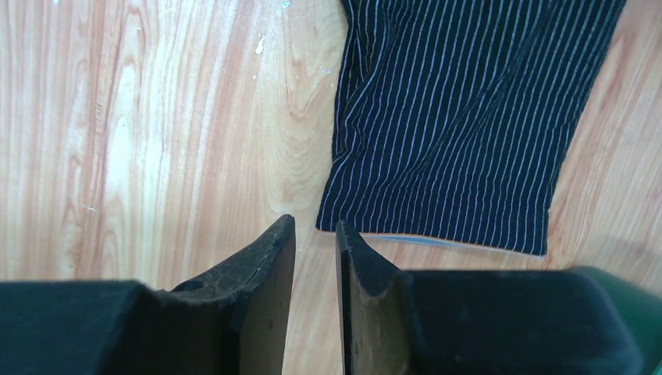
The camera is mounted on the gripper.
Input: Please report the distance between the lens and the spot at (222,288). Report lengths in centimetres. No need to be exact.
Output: 8
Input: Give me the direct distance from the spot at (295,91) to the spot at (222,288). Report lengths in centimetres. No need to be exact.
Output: 14
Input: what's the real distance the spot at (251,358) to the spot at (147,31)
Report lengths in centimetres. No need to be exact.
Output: 17
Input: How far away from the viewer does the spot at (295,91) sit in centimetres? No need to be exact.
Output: 19
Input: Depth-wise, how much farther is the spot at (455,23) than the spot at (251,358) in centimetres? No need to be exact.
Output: 12
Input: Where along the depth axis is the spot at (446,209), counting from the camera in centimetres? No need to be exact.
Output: 21
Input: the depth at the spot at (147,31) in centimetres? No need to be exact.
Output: 17
